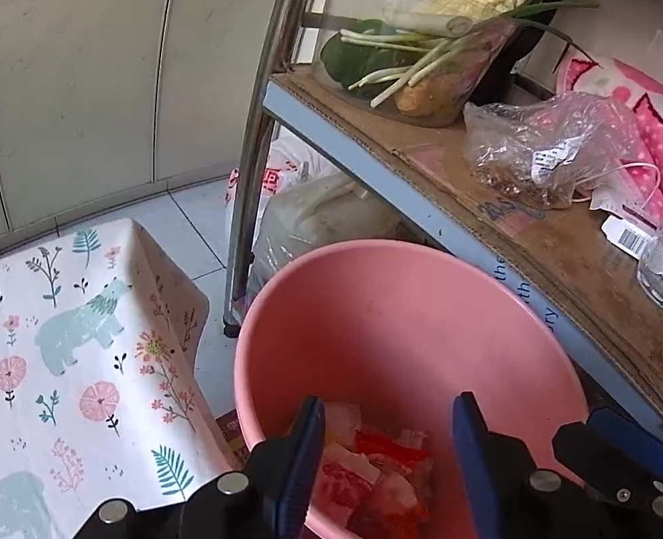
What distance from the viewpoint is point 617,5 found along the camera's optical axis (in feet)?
1.388

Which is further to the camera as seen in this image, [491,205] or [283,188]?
[283,188]

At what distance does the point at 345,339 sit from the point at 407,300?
2.32 inches

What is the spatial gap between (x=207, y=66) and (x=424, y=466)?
2.989ft

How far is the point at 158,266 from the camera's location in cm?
27.8

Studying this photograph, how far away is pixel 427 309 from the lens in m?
0.323

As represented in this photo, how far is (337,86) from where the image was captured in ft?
1.350

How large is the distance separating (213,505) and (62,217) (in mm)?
1019

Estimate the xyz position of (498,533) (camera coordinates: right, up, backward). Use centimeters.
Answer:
(3.0, -4.9, -6.1)

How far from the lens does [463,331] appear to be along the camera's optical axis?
32.0 cm

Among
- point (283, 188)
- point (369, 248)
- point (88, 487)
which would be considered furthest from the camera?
point (283, 188)

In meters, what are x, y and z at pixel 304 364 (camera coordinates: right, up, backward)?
(-0.020, -0.070, -0.300)

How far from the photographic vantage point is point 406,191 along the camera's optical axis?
14.14 inches

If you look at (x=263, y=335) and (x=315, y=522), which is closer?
(x=315, y=522)

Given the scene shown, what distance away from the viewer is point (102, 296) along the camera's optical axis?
0.691ft

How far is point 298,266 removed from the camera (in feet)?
0.831

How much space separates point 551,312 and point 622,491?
20.2cm

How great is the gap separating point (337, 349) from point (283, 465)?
0.252 metres

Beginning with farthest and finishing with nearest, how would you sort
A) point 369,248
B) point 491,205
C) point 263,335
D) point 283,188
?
point 283,188
point 491,205
point 369,248
point 263,335

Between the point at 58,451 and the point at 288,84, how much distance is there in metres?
0.413

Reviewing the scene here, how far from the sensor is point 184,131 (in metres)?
0.945

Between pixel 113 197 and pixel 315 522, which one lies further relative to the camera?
pixel 113 197

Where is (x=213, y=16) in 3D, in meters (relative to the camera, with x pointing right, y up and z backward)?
(-0.277, 0.556, -0.766)
